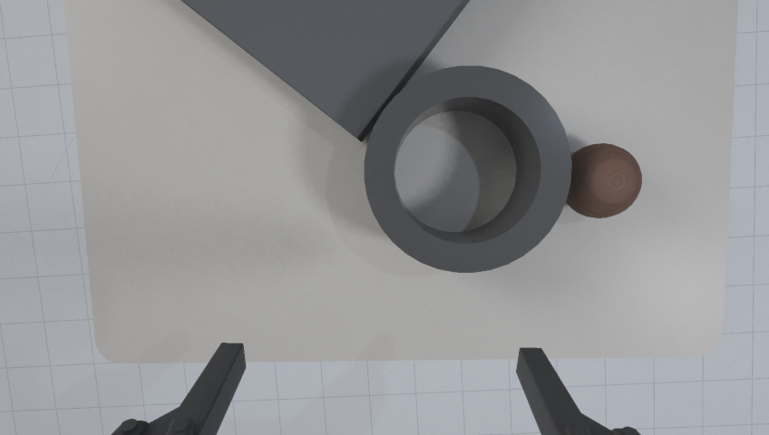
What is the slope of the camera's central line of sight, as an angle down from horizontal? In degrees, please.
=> 84
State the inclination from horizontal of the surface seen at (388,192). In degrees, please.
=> 0
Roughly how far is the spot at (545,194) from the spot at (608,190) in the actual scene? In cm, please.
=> 4
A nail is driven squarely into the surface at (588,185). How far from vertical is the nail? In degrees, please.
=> 37
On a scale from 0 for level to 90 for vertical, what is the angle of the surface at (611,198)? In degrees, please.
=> 25
